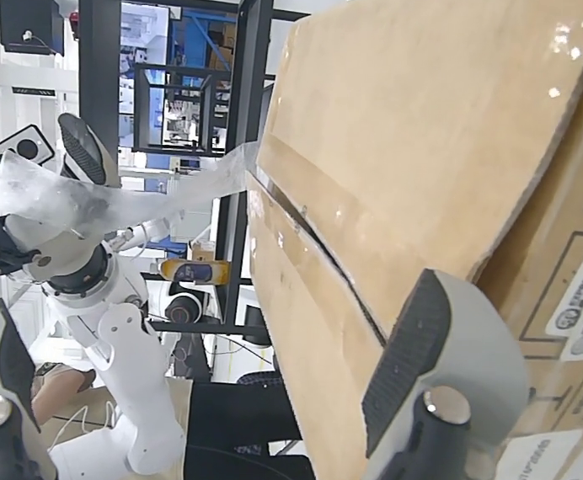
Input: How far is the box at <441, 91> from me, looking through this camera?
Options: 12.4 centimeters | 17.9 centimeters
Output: 12.4 centimeters
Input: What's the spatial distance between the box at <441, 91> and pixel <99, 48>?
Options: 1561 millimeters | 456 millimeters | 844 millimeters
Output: 844 millimeters
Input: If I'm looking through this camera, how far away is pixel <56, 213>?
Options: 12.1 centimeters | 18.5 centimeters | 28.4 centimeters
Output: 28.4 centimeters
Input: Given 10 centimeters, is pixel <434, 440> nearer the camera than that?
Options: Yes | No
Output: Yes
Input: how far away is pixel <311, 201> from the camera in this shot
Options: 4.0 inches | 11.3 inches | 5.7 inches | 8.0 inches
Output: 8.0 inches
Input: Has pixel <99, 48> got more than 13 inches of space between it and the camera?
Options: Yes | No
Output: Yes
